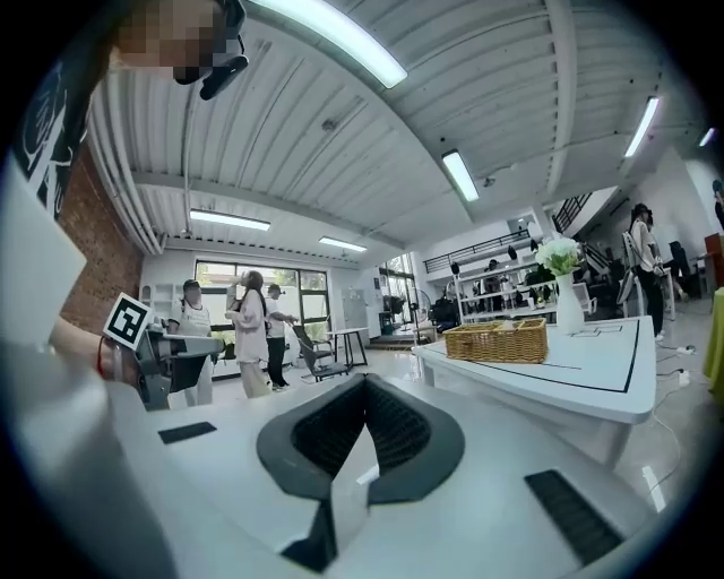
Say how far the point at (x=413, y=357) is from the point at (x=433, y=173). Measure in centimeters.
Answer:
340 cm
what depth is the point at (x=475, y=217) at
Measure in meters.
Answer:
3.40 m
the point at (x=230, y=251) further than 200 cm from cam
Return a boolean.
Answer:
true
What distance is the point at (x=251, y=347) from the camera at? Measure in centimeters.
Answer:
136 cm
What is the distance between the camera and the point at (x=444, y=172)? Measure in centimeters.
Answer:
200 cm
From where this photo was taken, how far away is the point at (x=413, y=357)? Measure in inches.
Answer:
132 in
